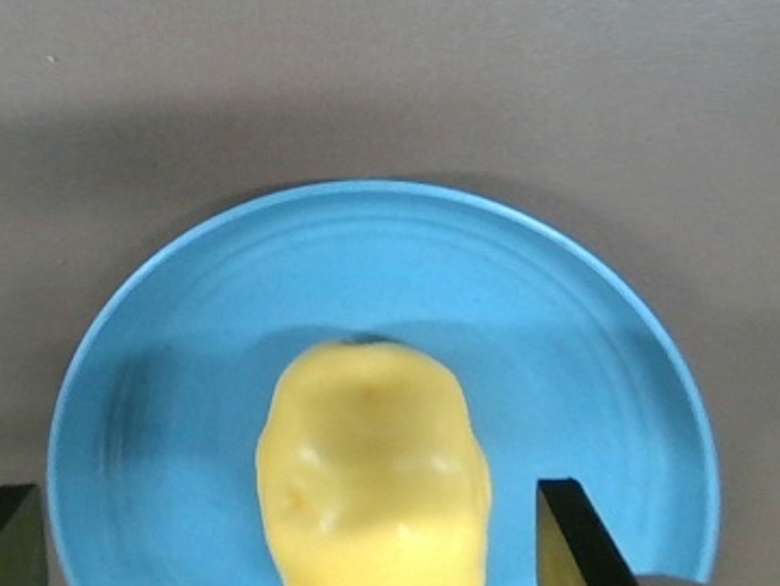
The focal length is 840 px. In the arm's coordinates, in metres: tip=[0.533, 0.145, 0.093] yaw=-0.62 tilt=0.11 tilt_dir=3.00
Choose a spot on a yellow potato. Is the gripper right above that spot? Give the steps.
Yellow potato: at (372, 476)
Spot straight below the gripper: (316, 416)
Error right in the image ≈ 0.013 m
Error up in the image ≈ -0.014 m
Image right, in the arm's axes = (cos(yaw), sin(yaw)) = (cos(-0.62), sin(-0.62)) = (0.814, -0.581)
Image up, in the arm's axes = (-sin(yaw), cos(yaw)) = (0.581, 0.814)
Move = error right · image right + error up · image up = 0.013 · (0.814, -0.581) + (-0.014) · (0.581, 0.814) = (0.002, -0.019) m
Target = tip + move = (0.533, 0.145) + (0.002, -0.019) = (0.535, 0.126) m
Length of the move = √(0.002² + (-0.019)²) = 0.019 m
Lined up (within 0.02 m)? 0.019 < 0.02, so yes
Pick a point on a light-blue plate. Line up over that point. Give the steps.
Light-blue plate: at (580, 388)
Spot straight below the gripper: (316, 416)
Error right in the image ≈ 0.071 m
Error up in the image ≈ -0.008 m (measured in the arm's xy plane; from this camera angle, the point appears above the landing spot)
Image right, in the arm's axes = (cos(yaw), sin(yaw)) = (cos(-0.62), sin(-0.62)) = (0.814, -0.581)
Image up, in the arm's axes = (-sin(yaw), cos(yaw)) = (0.581, 0.814)
Move = error right · image right + error up · image up = 0.071 · (0.814, -0.581) + (-0.008) · (0.581, 0.814) = (0.053, -0.048) m
Target = tip + move = (0.533, 0.145) + (0.053, -0.048) = (0.586, 0.097) m
Length of the move = √(0.053² + (-0.048)²) = 0.072 m
Lined up to begin with (within 0.02 m)? 0.072 ≥ 0.02, so no
